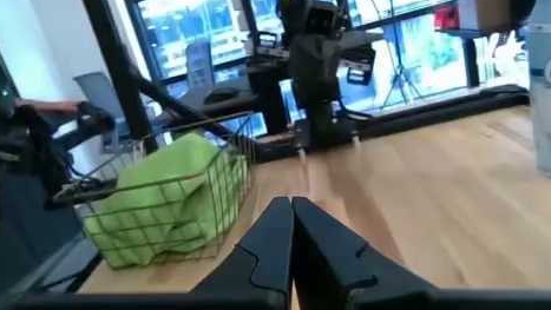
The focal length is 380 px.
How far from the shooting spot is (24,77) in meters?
2.672

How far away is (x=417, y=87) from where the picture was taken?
374.9 centimetres

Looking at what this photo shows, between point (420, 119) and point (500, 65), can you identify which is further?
point (500, 65)

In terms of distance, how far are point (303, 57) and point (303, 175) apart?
8.34 inches

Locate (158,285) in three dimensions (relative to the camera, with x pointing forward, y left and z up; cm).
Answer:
(45.6, 14.1, -15.7)

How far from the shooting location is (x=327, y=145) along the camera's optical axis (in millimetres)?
760

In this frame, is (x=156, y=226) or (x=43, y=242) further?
(x=43, y=242)

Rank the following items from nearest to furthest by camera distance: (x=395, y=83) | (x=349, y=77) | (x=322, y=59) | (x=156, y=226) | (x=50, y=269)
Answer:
1. (x=156, y=226)
2. (x=322, y=59)
3. (x=349, y=77)
4. (x=50, y=269)
5. (x=395, y=83)

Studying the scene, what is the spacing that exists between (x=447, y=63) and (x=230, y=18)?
2.070 metres

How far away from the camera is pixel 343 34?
1.948 ft

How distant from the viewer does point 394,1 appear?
3525mm

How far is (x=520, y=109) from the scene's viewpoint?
0.701 m

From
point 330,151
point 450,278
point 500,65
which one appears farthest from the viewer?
point 500,65

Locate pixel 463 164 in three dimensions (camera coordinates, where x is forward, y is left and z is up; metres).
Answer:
(0.561, -0.268, -0.013)

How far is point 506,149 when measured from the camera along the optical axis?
56.9 centimetres

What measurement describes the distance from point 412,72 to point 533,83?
11.498 feet

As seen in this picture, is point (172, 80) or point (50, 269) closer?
point (50, 269)

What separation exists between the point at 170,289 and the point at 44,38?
339.4 centimetres

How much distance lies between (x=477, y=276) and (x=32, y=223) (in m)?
2.874

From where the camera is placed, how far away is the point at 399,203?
19.77 inches

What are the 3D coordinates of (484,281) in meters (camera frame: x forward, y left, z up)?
(0.343, -0.182, -0.110)

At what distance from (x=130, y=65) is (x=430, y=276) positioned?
0.630 m

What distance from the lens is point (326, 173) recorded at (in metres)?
0.651
